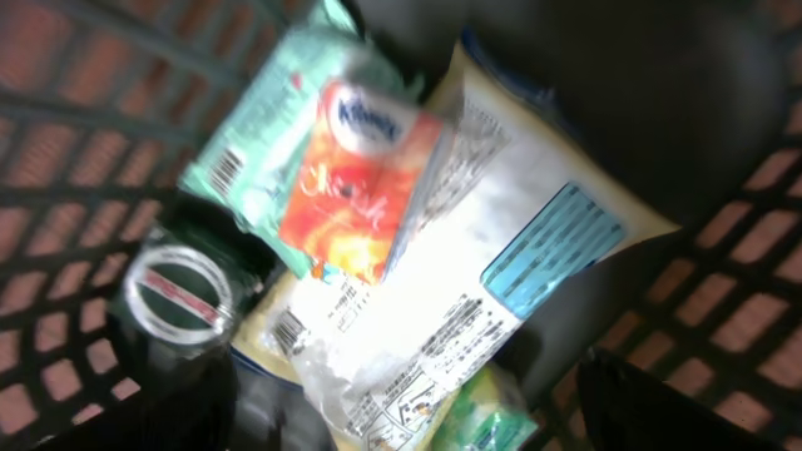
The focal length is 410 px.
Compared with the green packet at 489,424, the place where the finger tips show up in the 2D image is higher.
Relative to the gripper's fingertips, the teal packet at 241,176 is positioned 79 millimetres left, 6 millimetres up and 119 millimetres forward.
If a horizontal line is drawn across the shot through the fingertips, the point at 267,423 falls below it.
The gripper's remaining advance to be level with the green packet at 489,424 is 65 millimetres.
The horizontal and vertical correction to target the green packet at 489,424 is 43 millimetres right and 102 millimetres down.
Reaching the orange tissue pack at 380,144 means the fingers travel 8 millimetres left, 32 millimetres up and 81 millimetres forward.
